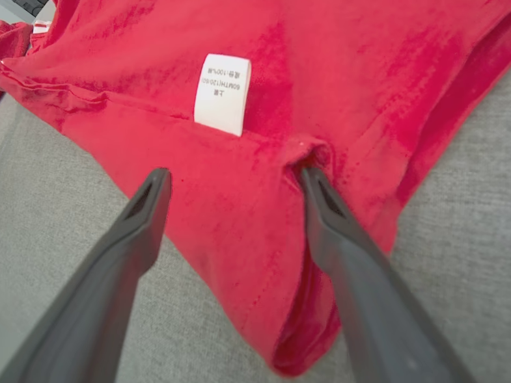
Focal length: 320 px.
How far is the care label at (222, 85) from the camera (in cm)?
14.5
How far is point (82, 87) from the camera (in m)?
0.234
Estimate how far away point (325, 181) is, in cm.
9.8
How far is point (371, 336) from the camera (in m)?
0.061
